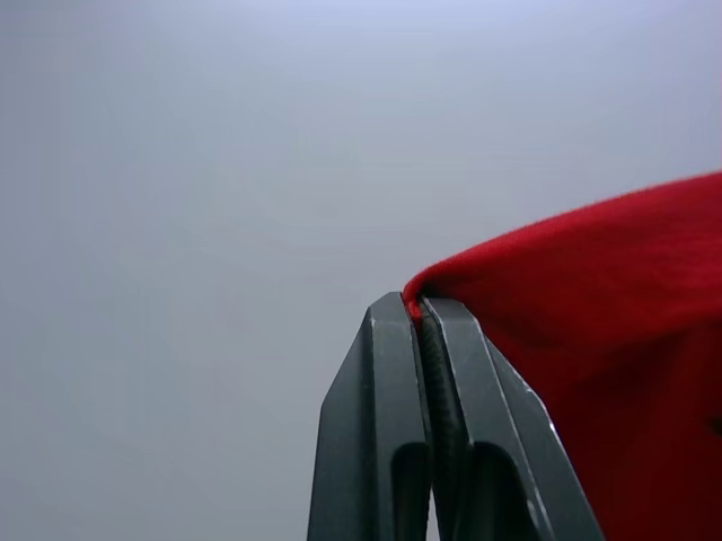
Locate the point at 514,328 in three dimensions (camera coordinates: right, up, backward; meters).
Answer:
(0.033, -0.013, -0.095)

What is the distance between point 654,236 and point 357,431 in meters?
0.08

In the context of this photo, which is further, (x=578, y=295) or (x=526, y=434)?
(x=578, y=295)

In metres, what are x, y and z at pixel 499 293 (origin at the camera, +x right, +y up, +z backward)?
(0.029, -0.005, -0.092)

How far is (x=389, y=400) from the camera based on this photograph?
65 millimetres

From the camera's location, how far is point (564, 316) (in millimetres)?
93

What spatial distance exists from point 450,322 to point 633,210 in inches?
2.02

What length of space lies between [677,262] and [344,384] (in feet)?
0.26

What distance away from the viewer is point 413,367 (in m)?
0.07

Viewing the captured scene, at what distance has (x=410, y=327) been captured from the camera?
3.05 inches

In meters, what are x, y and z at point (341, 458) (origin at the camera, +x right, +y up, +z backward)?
(-0.003, -0.026, -0.062)

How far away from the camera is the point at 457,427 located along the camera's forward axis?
0.209ft

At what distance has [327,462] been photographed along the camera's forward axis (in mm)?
61

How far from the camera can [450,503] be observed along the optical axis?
6.5cm

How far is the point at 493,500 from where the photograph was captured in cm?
6.1

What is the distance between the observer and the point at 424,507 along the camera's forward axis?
0.207 ft

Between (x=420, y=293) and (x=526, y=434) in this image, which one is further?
(x=420, y=293)

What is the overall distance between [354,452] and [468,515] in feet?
0.06

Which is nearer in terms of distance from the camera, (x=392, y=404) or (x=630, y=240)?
(x=392, y=404)
